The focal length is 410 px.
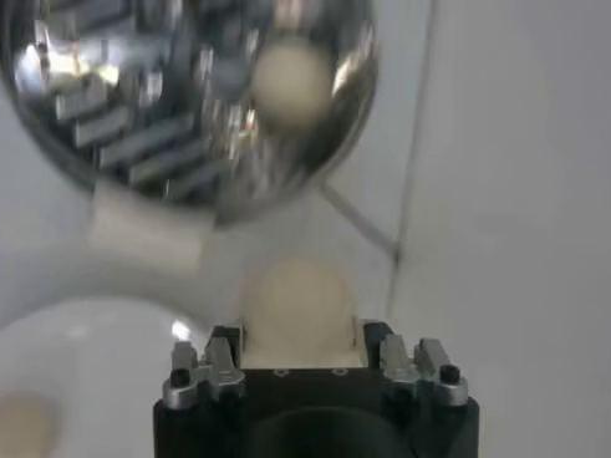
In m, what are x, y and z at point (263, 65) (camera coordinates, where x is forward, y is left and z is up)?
(0.355, 0.037, 0.141)

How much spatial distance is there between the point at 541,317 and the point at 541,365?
0.077m

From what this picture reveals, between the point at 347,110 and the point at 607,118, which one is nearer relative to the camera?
the point at 347,110

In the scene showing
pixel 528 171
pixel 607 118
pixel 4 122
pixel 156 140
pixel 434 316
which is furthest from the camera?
pixel 607 118

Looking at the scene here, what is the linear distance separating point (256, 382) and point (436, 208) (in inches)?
21.47

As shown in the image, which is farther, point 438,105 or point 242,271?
point 438,105

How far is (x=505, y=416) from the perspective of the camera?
26.14 inches

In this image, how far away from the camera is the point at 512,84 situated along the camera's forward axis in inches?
28.15

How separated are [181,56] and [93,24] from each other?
0.238 feet

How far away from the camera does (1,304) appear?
40.3cm

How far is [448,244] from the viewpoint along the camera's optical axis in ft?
2.131

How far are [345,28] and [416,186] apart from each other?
0.316 meters

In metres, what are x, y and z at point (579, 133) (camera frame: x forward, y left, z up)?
(0.767, -0.493, 0.171)

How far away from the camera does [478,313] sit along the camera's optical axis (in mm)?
659

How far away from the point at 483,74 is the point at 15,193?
27.59 inches

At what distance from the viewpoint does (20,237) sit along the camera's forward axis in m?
0.415

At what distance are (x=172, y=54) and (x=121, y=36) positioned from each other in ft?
0.140

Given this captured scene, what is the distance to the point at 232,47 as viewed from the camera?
0.369m

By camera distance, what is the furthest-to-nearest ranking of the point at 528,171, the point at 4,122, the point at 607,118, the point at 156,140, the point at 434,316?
1. the point at 607,118
2. the point at 528,171
3. the point at 434,316
4. the point at 4,122
5. the point at 156,140

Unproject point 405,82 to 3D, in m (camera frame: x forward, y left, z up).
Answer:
(0.639, -0.151, 0.223)

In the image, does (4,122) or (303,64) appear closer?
(303,64)

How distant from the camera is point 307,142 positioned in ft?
1.215

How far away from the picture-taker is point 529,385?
68.4cm
